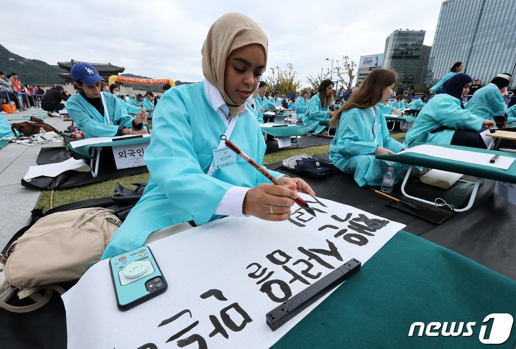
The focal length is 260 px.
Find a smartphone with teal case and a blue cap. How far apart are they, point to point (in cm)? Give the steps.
Smartphone with teal case: pixel (135, 277), depth ~ 55.3 cm
Blue cap: pixel (85, 74), depth ~ 168.3 cm
Gap across the image ~ 120.1 cm
Depth gap = 168.3 - 55.3 = 113.0 cm
Distance = sqrt(gap across the image**2 + depth gap**2) = sqrt(120.1**2 + 113.0**2) = 164.9 cm
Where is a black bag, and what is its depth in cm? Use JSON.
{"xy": [309, 166], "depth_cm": 181.9}
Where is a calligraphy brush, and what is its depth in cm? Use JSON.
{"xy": [264, 173], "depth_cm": 69.4}
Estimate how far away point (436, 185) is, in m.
1.589
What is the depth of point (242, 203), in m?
0.662
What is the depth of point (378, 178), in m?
1.621
